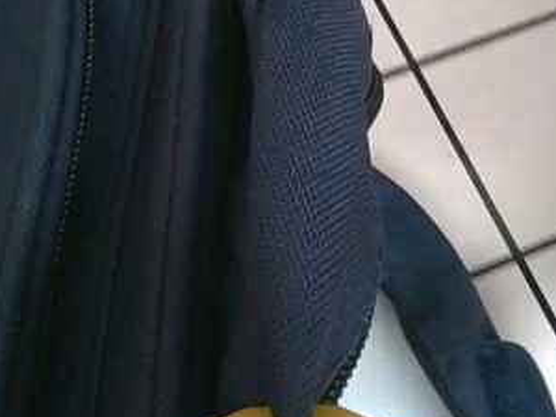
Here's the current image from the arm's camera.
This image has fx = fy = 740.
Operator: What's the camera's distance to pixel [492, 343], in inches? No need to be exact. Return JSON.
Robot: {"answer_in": 11}
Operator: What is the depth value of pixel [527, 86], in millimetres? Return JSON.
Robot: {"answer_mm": 339}
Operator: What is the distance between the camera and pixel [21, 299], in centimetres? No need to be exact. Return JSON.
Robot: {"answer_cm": 13}
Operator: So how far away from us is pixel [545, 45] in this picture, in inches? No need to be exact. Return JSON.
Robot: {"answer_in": 14}
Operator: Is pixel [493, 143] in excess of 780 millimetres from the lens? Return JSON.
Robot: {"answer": false}
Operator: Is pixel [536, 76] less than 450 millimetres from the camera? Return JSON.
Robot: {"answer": true}
